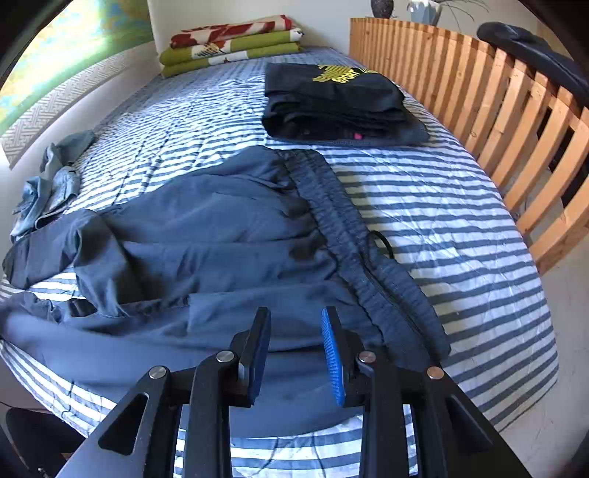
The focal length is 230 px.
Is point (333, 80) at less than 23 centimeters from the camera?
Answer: No.
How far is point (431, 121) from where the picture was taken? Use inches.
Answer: 15.1
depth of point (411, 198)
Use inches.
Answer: 10.6
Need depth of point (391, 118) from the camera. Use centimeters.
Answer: 26.9
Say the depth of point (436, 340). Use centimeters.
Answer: 15.8
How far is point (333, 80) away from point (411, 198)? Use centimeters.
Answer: 25.3
